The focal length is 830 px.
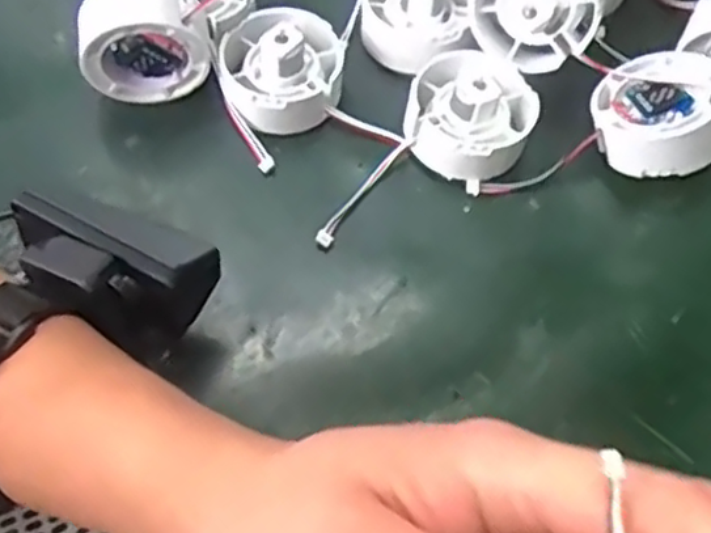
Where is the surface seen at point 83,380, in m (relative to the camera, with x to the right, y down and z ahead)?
(-0.078, 0.033, 0.234)

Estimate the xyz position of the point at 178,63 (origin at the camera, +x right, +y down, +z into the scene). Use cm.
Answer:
(-7.9, -9.0, 36.2)

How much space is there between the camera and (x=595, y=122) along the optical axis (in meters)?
0.360

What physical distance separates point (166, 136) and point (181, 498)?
8.43 inches

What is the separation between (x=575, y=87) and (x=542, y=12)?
37mm

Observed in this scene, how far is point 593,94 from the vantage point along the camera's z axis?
0.364m

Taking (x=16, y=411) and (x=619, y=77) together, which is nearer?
(x=16, y=411)

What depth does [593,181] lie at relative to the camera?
381 millimetres

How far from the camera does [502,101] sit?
359mm

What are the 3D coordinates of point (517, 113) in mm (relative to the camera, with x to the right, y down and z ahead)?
(73, -69, 374)

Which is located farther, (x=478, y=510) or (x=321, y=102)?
(x=321, y=102)

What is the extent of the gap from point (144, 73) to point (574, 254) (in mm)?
203

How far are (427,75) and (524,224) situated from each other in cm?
8.0

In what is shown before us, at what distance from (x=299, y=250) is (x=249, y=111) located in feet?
0.222

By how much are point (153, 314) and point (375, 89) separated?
0.574ft

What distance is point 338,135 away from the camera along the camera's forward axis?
37.6cm

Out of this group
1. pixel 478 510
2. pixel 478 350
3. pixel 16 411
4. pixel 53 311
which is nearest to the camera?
pixel 478 510

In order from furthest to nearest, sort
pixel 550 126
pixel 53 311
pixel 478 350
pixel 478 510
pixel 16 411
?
pixel 550 126
pixel 478 350
pixel 53 311
pixel 16 411
pixel 478 510

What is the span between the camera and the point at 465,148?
1.135 feet

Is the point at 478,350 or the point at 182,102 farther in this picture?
the point at 182,102

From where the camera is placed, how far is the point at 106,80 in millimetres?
360

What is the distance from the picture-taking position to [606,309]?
338 millimetres

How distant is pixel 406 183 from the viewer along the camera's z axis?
0.364m
